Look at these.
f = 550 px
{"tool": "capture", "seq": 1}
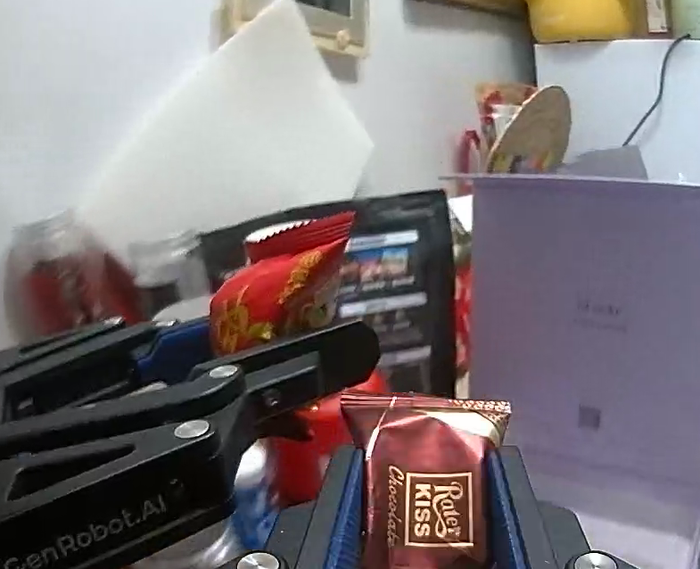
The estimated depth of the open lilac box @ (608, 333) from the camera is 37 cm.
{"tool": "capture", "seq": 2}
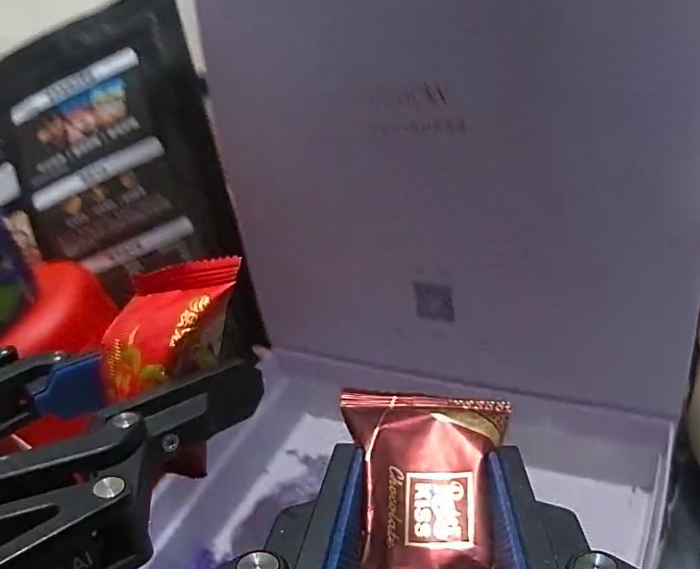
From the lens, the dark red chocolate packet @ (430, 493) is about 11 cm away.
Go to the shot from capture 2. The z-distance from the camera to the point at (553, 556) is 7 cm.
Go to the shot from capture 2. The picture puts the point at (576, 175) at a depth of 18 cm.
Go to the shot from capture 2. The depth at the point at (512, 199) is 20 cm.
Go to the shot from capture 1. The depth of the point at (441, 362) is 49 cm.
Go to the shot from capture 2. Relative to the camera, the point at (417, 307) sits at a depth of 25 cm.
